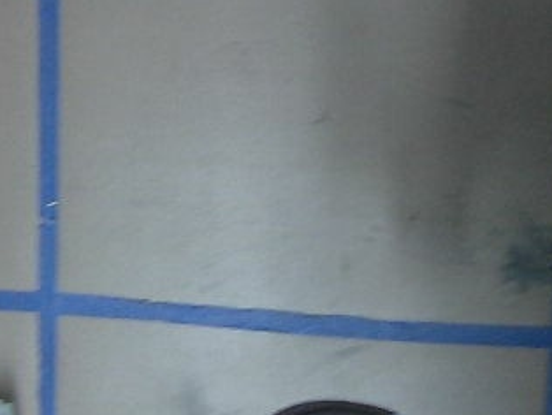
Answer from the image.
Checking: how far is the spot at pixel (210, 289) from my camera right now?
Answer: around 15.1 in
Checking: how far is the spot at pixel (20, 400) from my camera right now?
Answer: around 15.8 in
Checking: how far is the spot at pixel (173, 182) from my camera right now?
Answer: around 14.9 in
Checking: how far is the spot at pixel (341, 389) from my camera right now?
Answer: around 15.1 in
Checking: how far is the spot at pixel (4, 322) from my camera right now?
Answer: around 15.6 in
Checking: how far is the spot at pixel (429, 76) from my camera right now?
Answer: around 14.1 in
